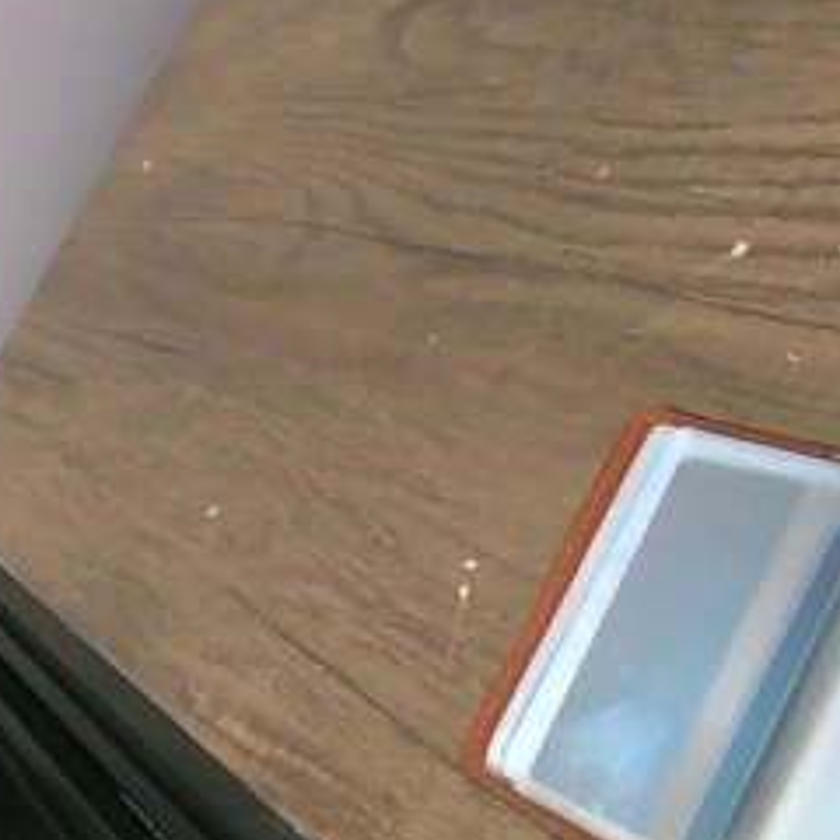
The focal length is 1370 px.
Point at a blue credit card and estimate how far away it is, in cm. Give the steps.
Location: (712, 621)
Edge pixels: (613, 827), (781, 473)
Span in pixels = √((781 − 613)² + (827 − 473)²) = 392 px
True span ≈ 8.7 cm
Distance from the camera = focal length × true span / span in pixels = 1370 × 8.7 / 392 = 30.4 cm
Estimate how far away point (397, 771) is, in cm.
37.4
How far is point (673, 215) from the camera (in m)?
0.382
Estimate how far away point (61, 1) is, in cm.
76.1
